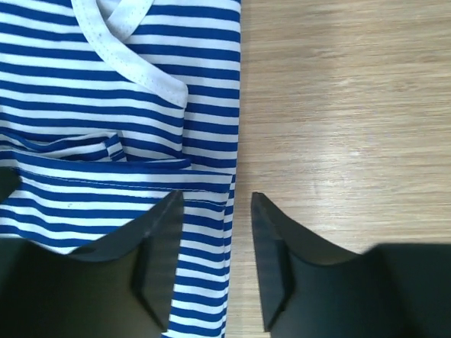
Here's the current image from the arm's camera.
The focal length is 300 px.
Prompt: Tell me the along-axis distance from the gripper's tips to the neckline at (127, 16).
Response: 7.2 centimetres

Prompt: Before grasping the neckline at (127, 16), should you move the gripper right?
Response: no

